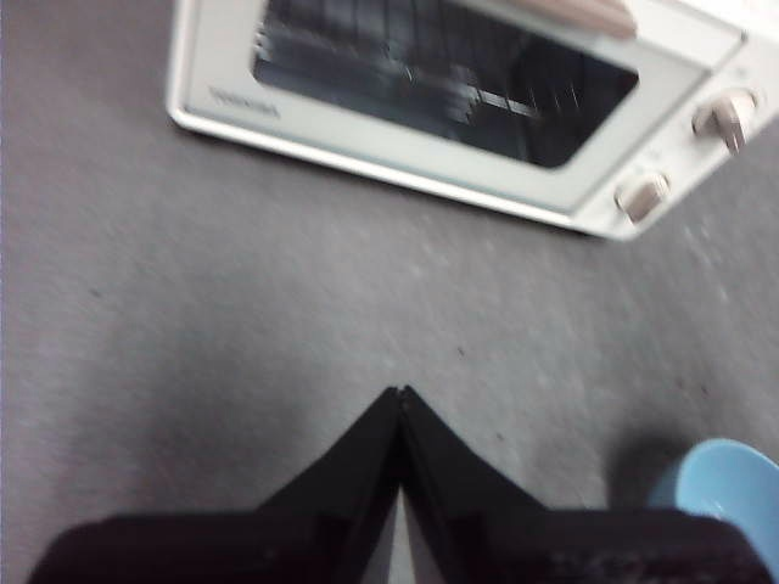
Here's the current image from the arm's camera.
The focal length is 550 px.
1. Where's the blue bowl at (726, 481) relative to the claw, left or right?
right
2. How far should the end effector advance along its axis to be level with the blue bowl at (726, 481) in mm? A rough figure will do.
170
